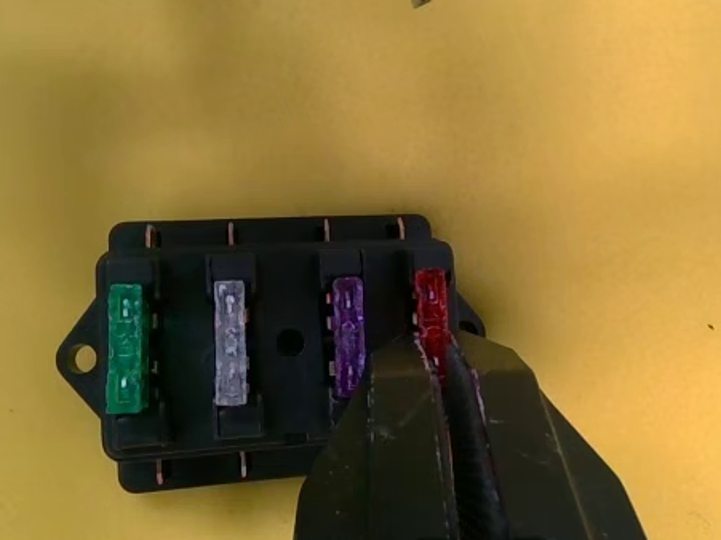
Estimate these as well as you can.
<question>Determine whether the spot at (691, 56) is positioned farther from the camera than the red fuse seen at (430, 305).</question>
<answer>Yep</answer>
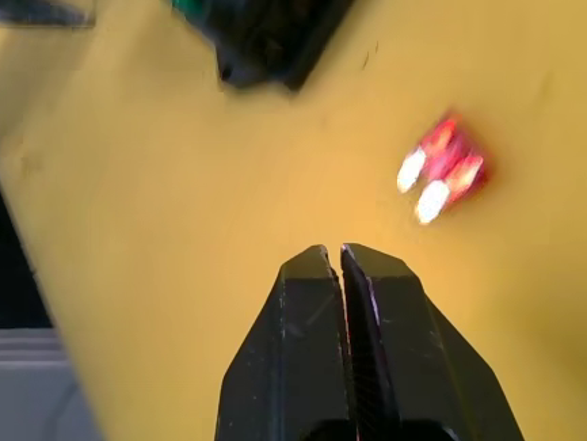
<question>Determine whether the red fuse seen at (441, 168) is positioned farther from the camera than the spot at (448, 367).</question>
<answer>Yep</answer>
